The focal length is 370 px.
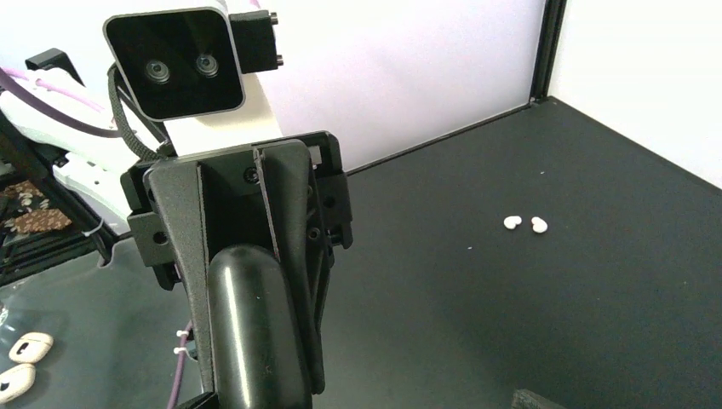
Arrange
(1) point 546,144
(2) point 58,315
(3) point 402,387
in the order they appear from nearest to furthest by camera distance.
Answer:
(3) point 402,387 → (2) point 58,315 → (1) point 546,144

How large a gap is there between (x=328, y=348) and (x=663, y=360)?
40.5 cm

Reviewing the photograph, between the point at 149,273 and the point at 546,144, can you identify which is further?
the point at 546,144

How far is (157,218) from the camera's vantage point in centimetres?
15.5

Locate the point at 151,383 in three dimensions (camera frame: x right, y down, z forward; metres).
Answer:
(-0.285, 0.246, 0.507)

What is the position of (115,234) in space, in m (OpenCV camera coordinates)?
(-0.479, 0.057, 0.726)

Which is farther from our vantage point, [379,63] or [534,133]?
[534,133]

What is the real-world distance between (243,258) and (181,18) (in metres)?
0.09

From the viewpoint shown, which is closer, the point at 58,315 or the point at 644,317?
the point at 644,317

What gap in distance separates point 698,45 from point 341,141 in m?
0.60

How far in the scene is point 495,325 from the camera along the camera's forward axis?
0.49 metres

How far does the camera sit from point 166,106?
0.15 metres

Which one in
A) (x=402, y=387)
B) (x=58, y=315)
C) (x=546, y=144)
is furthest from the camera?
(x=546, y=144)

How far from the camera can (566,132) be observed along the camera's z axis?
0.75 metres

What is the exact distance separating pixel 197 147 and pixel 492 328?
44.5 centimetres

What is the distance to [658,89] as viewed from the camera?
63.1 cm

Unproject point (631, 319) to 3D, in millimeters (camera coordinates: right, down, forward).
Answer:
(349, 144, 463)

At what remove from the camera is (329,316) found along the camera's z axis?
0.54m

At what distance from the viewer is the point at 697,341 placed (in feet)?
1.42

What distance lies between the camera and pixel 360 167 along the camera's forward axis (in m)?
0.82

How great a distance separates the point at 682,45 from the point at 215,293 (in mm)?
778

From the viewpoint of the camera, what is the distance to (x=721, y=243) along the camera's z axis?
51.8 cm

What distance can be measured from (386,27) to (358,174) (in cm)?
27.9
